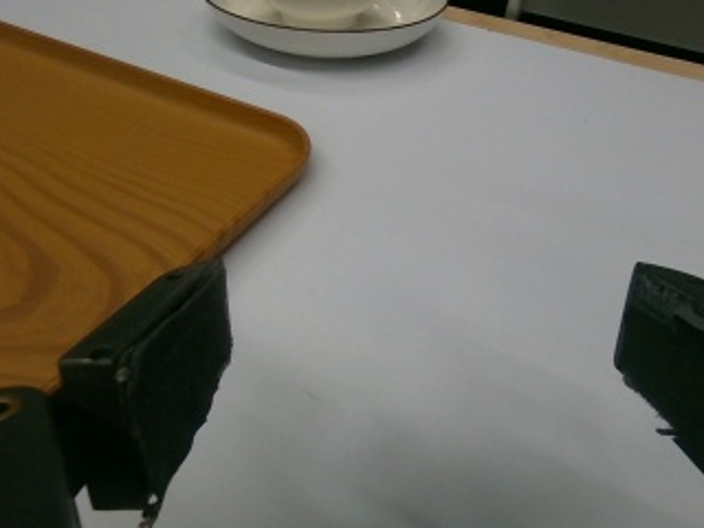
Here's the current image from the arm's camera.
### Estimate the depth separation of pixel (603, 78) relative to pixel (427, 394). Reply in plain English.
It's 17.1 centimetres farther away.

### Can you tell how far pixel (467, 203) is from the camera? Reply in plain English.
Approximately 22.7 centimetres.

### Is pixel (71, 104) farther from the camera than pixel (487, 430)? Write 1 for yes and 0 for no.
1

